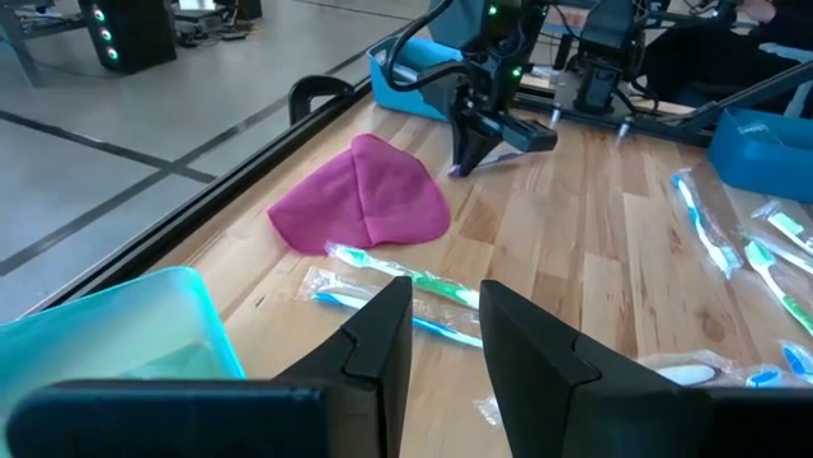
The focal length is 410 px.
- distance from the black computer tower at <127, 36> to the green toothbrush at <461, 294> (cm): 380
